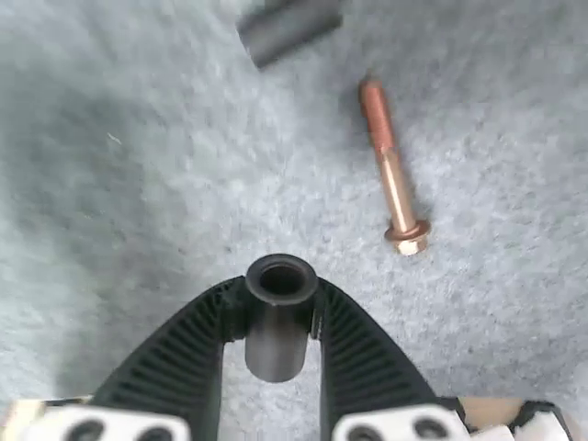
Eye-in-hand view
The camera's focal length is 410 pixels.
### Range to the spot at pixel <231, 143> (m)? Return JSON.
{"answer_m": 0.178}

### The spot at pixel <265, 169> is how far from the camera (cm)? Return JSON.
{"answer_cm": 18.3}

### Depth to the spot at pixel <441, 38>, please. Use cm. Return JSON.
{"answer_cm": 15.8}

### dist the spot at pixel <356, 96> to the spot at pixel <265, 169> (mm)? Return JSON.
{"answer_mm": 50}

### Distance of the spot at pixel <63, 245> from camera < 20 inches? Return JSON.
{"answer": true}

